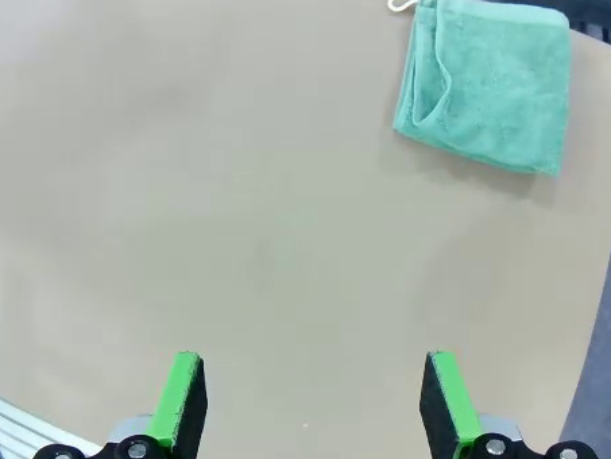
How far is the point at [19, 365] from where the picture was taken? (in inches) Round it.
20 in

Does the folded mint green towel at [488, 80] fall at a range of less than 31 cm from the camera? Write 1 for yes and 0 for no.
0

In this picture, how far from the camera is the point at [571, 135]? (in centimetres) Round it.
47 cm

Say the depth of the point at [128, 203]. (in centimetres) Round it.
51 cm

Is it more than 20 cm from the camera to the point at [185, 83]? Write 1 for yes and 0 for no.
1

